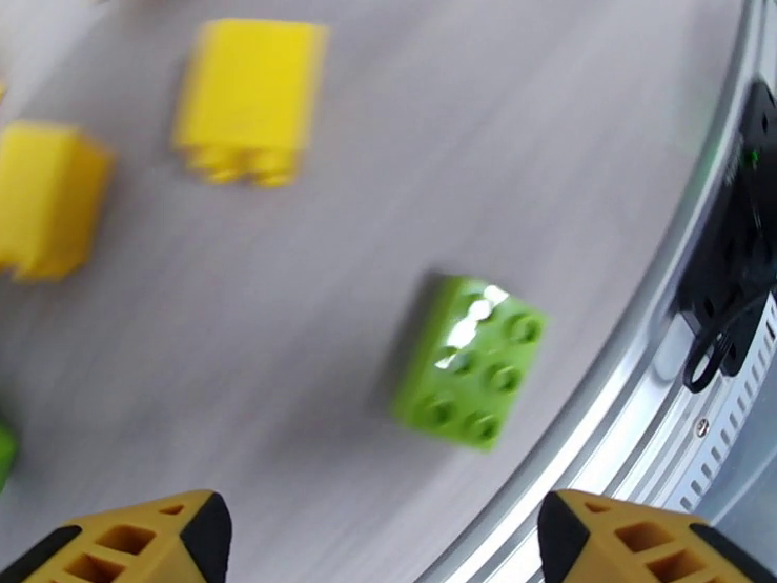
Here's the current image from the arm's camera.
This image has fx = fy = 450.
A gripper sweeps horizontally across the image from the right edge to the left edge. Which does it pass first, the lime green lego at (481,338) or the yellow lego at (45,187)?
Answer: the lime green lego
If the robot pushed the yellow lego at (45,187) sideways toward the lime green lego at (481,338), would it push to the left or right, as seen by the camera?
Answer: right
